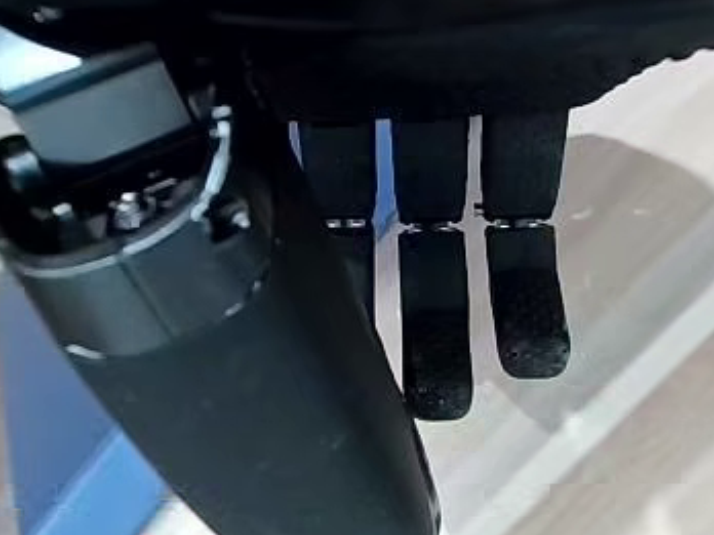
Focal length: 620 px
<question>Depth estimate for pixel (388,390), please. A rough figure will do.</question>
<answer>8cm</answer>
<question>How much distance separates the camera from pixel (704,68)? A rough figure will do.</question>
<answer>18cm</answer>
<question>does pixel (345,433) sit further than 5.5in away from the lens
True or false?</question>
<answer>false</answer>
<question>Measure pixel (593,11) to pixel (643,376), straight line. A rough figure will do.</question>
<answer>12cm</answer>
